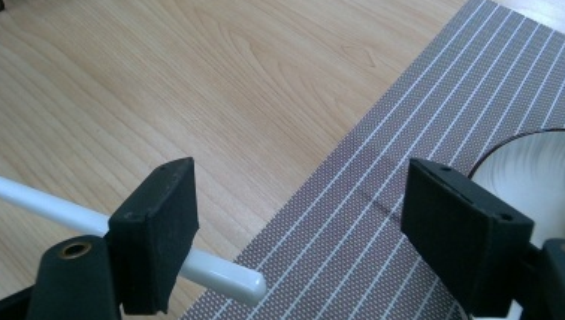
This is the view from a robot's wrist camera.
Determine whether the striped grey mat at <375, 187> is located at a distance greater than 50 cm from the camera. no
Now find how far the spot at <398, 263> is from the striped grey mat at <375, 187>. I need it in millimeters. 46
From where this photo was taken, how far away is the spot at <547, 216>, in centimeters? 19.4
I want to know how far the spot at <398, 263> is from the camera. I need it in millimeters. 179
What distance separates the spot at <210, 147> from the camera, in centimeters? 20.6
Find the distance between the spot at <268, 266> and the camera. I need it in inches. 6.8
